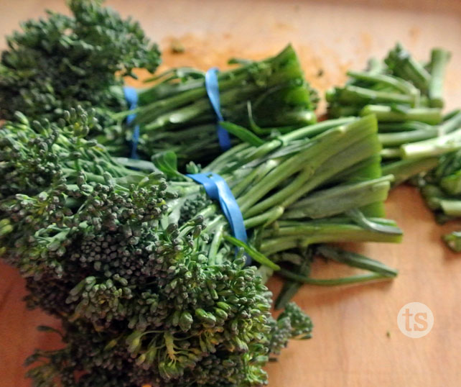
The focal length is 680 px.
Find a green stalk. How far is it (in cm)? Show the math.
Pixel: (318, 235)
Opposite edges: (262, 237), (400, 235)
Size in pixels = √((400 − 262)² + (237 − 235)²) = 138 px
Real size ≈ 7.1 cm
Depth = focal length × real size / size in pixels = 680 × 7.1 / 138 = 35.0 cm
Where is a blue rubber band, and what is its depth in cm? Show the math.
Pixel: (225, 203)
Opposite edges: (206, 173), (250, 262)
Size in pixels = √((250 − 206)² + (262 − 173)²) = 99 px
Real size ≈ 4.8 cm
Depth = focal length × real size / size in pixels = 680 × 4.8 / 99 = 33.0 cm
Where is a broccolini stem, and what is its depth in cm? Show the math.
Pixel: (330, 280)
Opposite edges: (277, 272), (388, 278)
Size in pixels = √((388 − 277)² + (278 − 272)²) = 111 px
Real size ≈ 5.8 cm
Depth = focal length × real size / size in pixels = 680 × 5.8 / 111 = 35.5 cm
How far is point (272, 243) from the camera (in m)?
0.344
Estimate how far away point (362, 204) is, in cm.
35.9
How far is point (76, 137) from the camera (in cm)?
31.3
